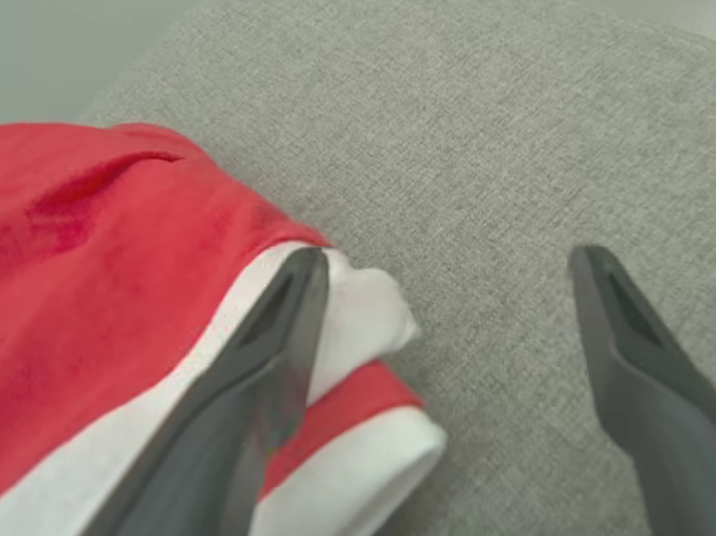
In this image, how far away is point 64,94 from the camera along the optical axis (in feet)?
1.67

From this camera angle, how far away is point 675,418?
6.9 centimetres

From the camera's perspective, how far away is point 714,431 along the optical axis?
6.6 cm

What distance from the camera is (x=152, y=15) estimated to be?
0.51 metres

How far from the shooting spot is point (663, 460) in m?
0.07

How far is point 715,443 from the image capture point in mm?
65

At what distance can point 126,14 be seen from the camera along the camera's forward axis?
1.625ft
